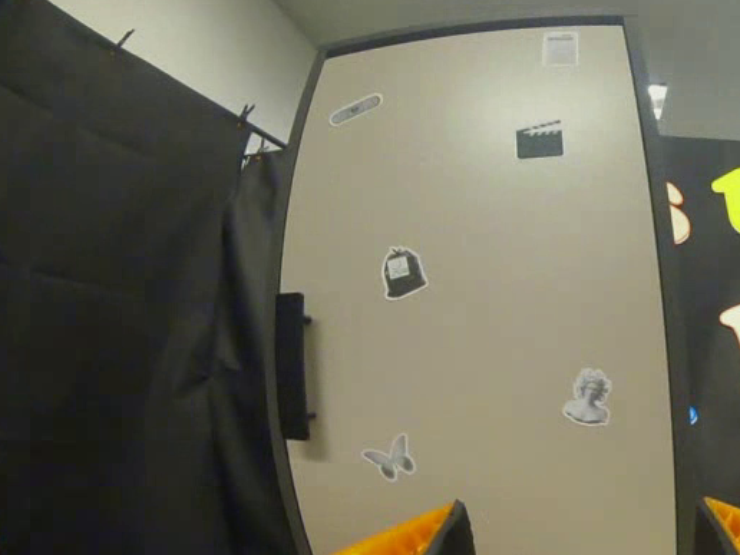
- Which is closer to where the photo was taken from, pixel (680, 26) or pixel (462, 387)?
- pixel (462, 387)
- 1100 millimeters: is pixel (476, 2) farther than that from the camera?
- yes
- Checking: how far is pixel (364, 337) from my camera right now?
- about 420 millimeters
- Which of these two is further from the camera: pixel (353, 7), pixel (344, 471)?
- pixel (353, 7)
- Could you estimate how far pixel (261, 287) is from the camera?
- about 1162 millimeters
